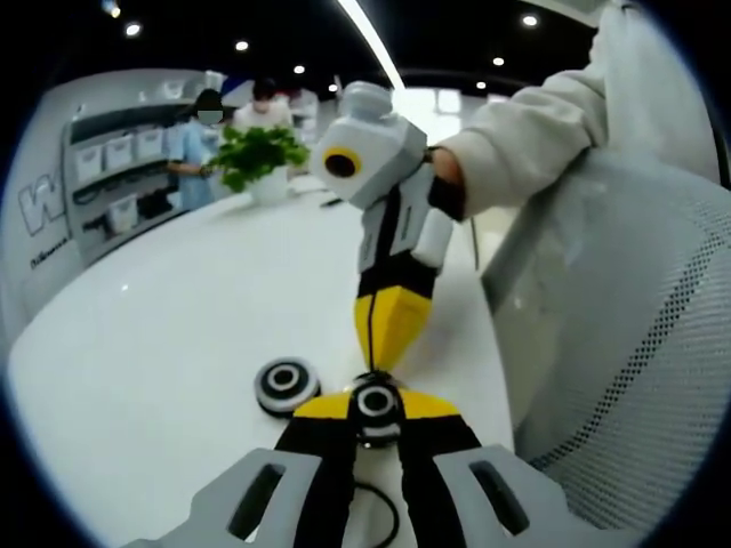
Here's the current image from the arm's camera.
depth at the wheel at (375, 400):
11.0 centimetres
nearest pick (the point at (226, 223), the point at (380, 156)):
the point at (380, 156)
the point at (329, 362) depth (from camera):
16.8 centimetres
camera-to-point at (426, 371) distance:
15.8 centimetres
